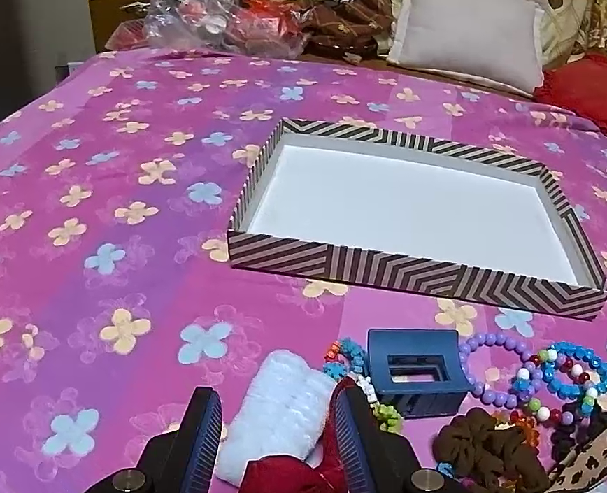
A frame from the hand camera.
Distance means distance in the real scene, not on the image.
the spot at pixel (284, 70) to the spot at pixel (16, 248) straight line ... 591 millimetres.
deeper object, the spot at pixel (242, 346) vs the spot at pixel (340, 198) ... The spot at pixel (340, 198).
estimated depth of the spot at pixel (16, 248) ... 362 millimetres.
